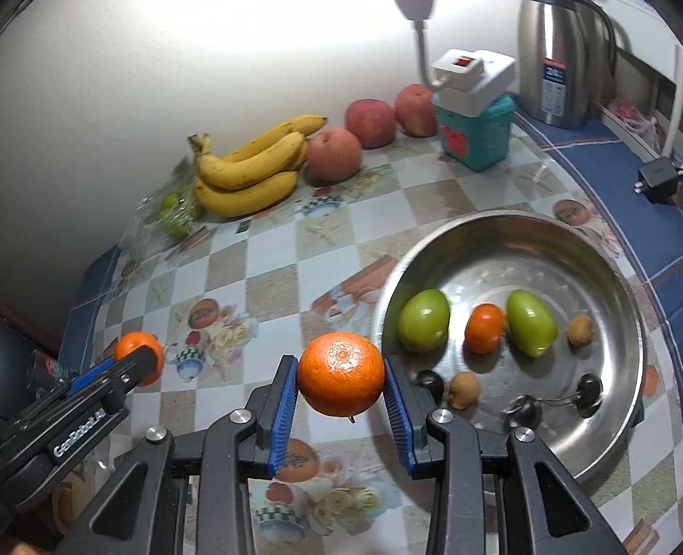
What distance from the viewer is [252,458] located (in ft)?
0.197

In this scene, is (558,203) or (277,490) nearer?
(277,490)

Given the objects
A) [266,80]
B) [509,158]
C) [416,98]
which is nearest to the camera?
[509,158]

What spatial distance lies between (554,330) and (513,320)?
0.112ft

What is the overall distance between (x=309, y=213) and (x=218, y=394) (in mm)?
231

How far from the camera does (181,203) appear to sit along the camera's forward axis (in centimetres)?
40.8

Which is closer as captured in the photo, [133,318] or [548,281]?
[548,281]

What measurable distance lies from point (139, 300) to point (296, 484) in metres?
0.371

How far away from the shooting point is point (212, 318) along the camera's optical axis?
0.999ft

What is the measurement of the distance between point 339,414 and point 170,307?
335 millimetres

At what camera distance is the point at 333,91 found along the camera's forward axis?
378 mm

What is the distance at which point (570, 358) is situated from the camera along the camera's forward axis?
0.168m

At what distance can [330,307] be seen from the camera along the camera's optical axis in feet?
0.866

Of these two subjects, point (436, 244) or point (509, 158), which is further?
point (509, 158)

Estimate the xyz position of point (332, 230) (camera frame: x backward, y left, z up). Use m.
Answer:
(-0.312, 0.009, 0.052)

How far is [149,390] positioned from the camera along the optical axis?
0.918 ft

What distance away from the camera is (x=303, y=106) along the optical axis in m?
0.395

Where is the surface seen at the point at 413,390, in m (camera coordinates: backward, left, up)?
(-0.087, -0.024, -0.037)

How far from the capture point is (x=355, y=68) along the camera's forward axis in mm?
352

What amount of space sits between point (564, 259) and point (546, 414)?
0.451 ft

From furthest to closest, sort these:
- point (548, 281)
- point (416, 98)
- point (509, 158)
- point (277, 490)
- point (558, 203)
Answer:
point (416, 98) > point (509, 158) > point (558, 203) > point (548, 281) > point (277, 490)

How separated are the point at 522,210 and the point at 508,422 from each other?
0.214 metres

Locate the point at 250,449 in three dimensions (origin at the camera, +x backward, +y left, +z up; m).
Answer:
(-0.063, 0.024, -0.046)
